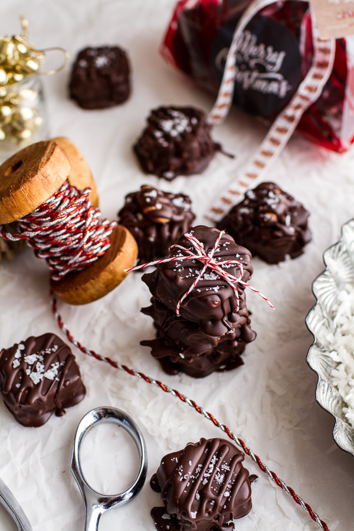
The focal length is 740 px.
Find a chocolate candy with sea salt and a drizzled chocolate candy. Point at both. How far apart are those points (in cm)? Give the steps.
Chocolate candy with sea salt: at (208, 288), depth ~ 26.6 cm
Drizzled chocolate candy: at (195, 343), depth ~ 28.8 cm
Offset in the image plane ~ 2.3 cm
Depth offset = 28.8 - 26.6 = 2.2 cm
Distance = sqrt(offset in the image plane**2 + depth offset**2) = sqrt(2.3**2 + 2.2**2) = 3.2 cm
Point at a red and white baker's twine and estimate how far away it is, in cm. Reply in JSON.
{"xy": [207, 264], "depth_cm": 26.7}
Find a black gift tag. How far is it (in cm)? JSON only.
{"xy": [261, 64], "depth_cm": 38.3}
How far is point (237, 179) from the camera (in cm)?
38.9
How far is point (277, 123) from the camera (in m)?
0.399
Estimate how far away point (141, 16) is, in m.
0.479
